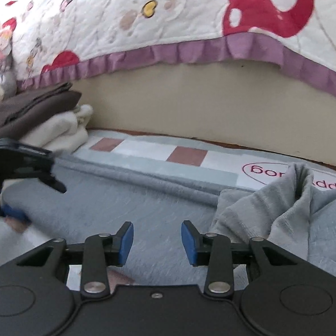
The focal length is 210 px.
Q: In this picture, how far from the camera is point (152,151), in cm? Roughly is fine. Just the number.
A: 44
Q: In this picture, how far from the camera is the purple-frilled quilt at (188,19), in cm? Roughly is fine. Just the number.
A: 33
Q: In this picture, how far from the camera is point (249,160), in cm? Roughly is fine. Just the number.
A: 39
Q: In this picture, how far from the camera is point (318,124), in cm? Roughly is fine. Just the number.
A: 33
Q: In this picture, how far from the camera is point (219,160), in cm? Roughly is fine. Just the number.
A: 40
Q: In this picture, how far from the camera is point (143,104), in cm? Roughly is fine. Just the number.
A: 49
